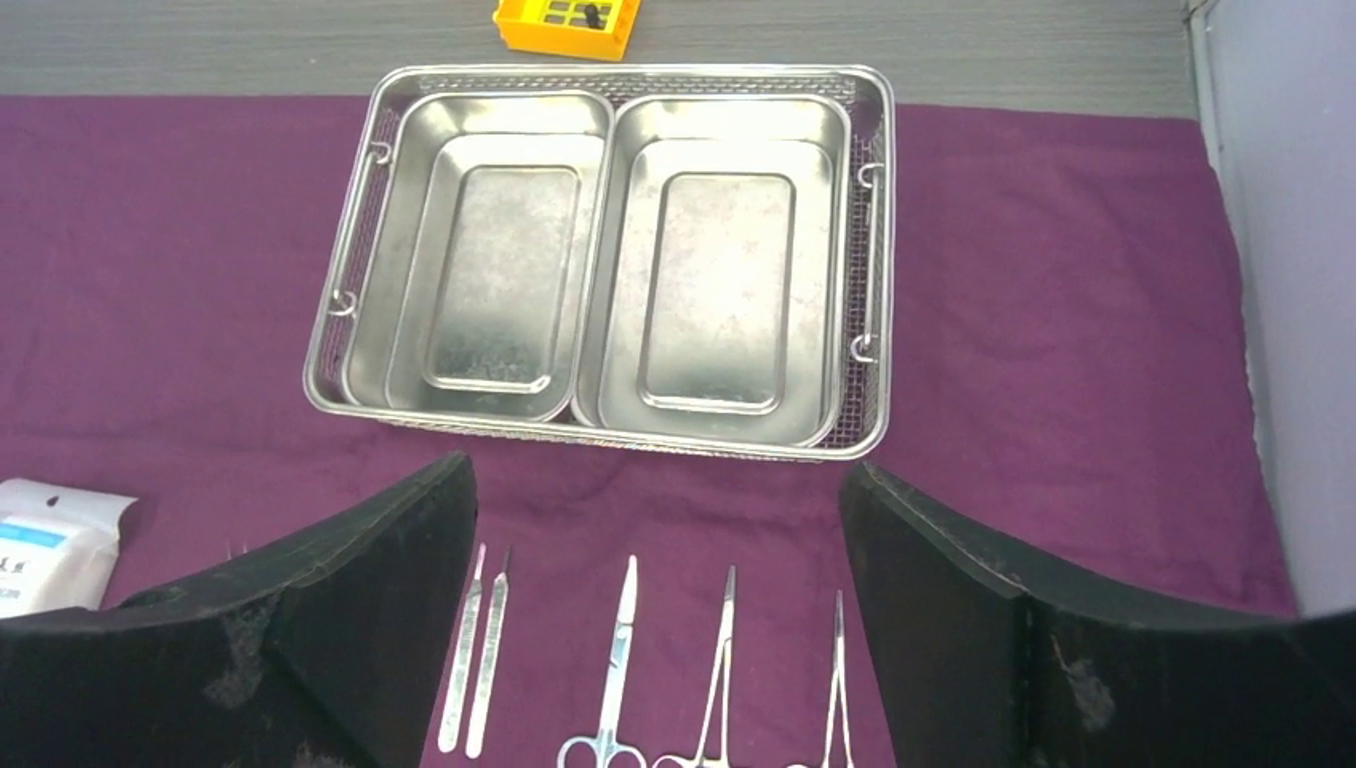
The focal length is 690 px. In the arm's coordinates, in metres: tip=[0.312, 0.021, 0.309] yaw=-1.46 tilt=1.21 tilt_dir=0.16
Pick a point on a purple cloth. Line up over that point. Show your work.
Purple cloth: pixel (1070, 424)
Where the gripper would land: (724, 577)
Gap right in the image ~ 0.215 m
Gap up in the image ~ 0.088 m
Image right, in the arm's axes = (cos(yaw), sin(yaw)) = (cos(-1.46), sin(-1.46)) = (0.111, -0.994)
Image up, in the arm's axes = (-sin(yaw), cos(yaw)) = (0.994, 0.111)
Move = gap right * image right + gap up * image up = 0.215 * (0.111, -0.994) + 0.088 * (0.994, 0.111) = (0.111, -0.204) m
Goal = tip + move = (0.312, 0.021) + (0.111, -0.204) = (0.423, -0.183) m
Length of the move = sqrt(0.111**2 + (-0.204)**2) = 0.232 m
Already lined up (within 0.02 m)? 0.232 >= 0.02, so no
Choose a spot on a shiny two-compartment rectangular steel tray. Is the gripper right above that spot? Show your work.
Shiny two-compartment rectangular steel tray: pixel (610, 284)
Where the gripper would land: (724, 577)
Gap right in the image ~ -0.072 m
Gap up in the image ~ 0.193 m
Image right, in the arm's axes = (cos(yaw), sin(yaw)) = (cos(-1.46), sin(-1.46)) = (0.111, -0.994)
Image up, in the arm's axes = (-sin(yaw), cos(yaw)) = (0.994, 0.111)
Move = gap right * image right + gap up * image up = -0.072 * (0.111, -0.994) + 0.193 * (0.994, 0.111) = (0.184, 0.093) m
Goal = tip + move = (0.312, 0.021) + (0.184, 0.093) = (0.496, 0.114) m
Length of the move = sqrt(0.184**2 + 0.093**2) = 0.206 m
Lined up (within 0.02 m)? 0.206 >= 0.02, so no
